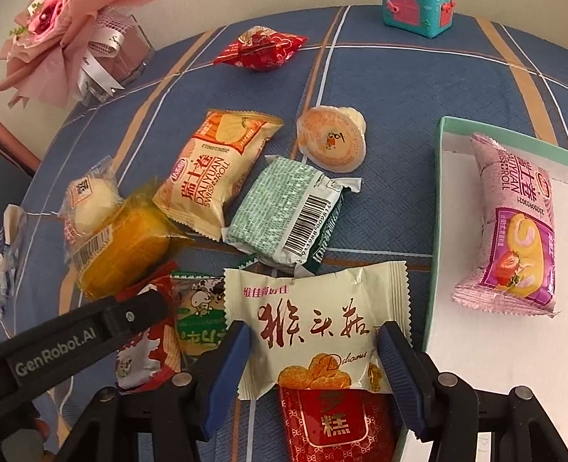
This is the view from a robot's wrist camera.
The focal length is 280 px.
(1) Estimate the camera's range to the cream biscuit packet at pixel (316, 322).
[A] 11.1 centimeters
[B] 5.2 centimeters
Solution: A
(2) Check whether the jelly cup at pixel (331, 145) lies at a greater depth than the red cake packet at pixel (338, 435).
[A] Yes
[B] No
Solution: A
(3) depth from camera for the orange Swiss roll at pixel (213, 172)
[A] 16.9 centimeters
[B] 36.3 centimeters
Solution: A
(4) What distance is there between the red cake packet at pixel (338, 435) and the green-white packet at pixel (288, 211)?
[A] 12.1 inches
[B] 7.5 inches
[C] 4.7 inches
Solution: C
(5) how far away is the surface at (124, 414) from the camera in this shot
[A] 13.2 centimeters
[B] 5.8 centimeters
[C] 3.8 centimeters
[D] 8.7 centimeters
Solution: B
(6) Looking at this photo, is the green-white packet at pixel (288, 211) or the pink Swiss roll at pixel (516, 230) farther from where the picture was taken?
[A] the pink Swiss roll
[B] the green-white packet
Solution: B
